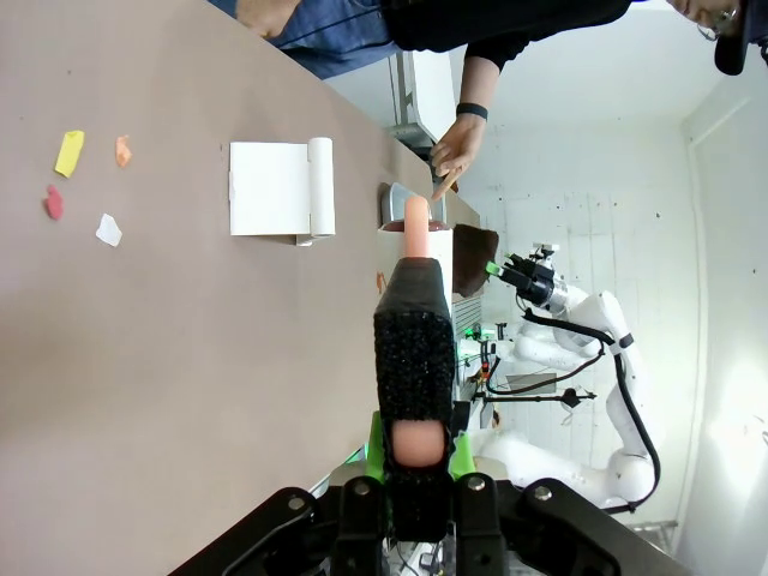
### Is the white folded stand near (282,190) positioned nearer to the camera than the lint roller, or farther away from it? Answer with closer or farther.
farther

### Is the white folded stand near (282,190) too wide for fingers limited to a 5.2 cm opening?
yes

### Compared with the lint roller, is the white folded stand near (282,190) on the right or the left in the picture?
left

### When the lint roller is moved to the white folded stand near (282,190), is the motion up or down in the image?
up

